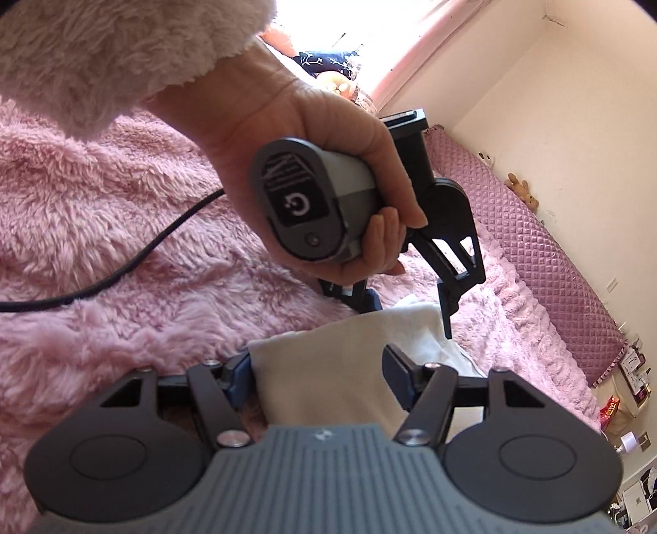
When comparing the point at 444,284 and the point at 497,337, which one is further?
the point at 497,337

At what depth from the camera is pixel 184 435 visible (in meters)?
0.055

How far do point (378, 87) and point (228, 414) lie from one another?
164.8 centimetres

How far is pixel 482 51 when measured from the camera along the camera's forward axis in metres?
1.484

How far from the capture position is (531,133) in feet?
5.715

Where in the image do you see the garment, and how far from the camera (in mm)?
(329, 362), 145 mm

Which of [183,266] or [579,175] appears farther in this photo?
[579,175]

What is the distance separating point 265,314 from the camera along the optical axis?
0.168 meters

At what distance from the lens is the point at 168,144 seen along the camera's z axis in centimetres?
21.3

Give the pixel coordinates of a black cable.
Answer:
(140, 256)

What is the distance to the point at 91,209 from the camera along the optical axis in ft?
0.401

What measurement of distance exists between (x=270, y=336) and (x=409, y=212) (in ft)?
0.316

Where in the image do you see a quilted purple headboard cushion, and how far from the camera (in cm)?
[554,255], 150.3 cm

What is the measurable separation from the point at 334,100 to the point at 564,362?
5.305ft

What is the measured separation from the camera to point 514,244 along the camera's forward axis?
1628mm

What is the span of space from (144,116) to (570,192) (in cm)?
239.1

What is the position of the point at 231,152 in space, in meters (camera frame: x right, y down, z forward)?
(-0.039, -0.052, 0.117)

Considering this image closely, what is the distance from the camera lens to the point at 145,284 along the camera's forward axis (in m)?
0.123

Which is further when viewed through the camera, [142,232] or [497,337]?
[497,337]

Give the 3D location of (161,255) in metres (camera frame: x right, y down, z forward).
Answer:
(-0.083, -0.011, 0.141)

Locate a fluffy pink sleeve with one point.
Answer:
(103, 54)
